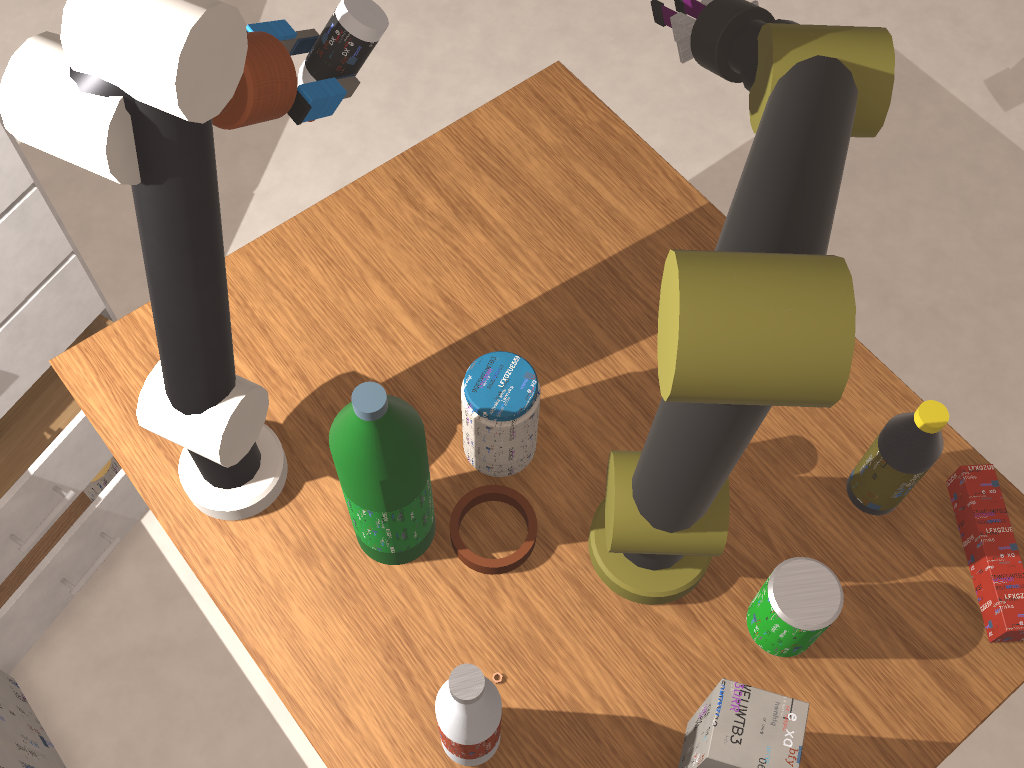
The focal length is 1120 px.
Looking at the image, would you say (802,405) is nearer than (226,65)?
Yes

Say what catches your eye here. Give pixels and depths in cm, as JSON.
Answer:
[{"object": "box", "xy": [990, 550], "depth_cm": 117.9}, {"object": "bottle", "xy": [898, 459], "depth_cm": 112.8}]

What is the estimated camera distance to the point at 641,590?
45.78 inches

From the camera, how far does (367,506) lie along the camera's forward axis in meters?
1.061

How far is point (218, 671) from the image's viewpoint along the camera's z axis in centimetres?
187.8

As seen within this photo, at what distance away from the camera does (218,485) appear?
1201mm

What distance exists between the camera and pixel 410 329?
1346 millimetres

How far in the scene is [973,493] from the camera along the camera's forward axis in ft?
3.968

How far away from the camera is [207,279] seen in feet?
3.098

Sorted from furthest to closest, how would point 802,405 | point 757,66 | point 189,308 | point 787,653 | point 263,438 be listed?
point 263,438 → point 787,653 → point 757,66 → point 189,308 → point 802,405

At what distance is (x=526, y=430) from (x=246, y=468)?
0.987ft

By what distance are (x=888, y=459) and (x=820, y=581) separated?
0.495 feet

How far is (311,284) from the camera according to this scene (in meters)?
1.374

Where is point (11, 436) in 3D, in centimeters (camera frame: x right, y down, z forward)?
(-84.4, 8.9, 188.3)

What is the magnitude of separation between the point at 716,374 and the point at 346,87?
52.1 centimetres

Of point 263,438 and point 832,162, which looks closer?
point 832,162

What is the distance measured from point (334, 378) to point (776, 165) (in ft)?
2.108

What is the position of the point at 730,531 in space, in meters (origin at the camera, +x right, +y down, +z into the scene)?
(0.241, 0.163, 1.232)
